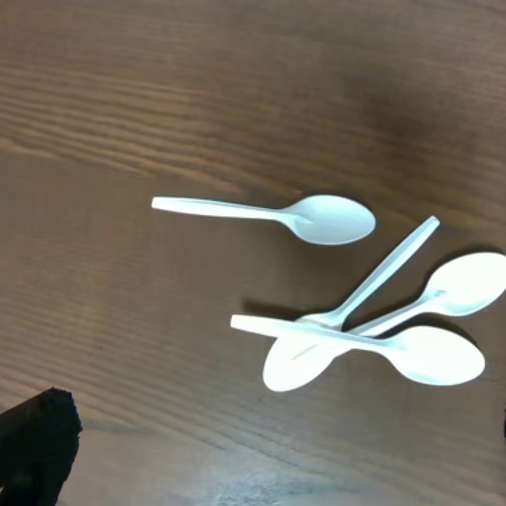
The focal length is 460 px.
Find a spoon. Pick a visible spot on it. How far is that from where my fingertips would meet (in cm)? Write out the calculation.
Where the fingertips would meet: pixel (281, 414), depth ≈ 9.5 cm
Spoon: pixel (437, 359), depth ≈ 30.5 cm
Ahead = object depth − fingertip depth = 30.5 − 9.5 = 21.0 cm
Right of the fingertips ≈ 10.3 cm
Down from the fingertips ≈ 3.7 cm
Distance = √(ahead² + right² + down²) = √(21.0² + 10.3² + 3.7²) = 23.7 cm
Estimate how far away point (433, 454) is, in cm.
29.8
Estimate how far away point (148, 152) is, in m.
0.362
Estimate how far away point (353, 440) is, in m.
0.303
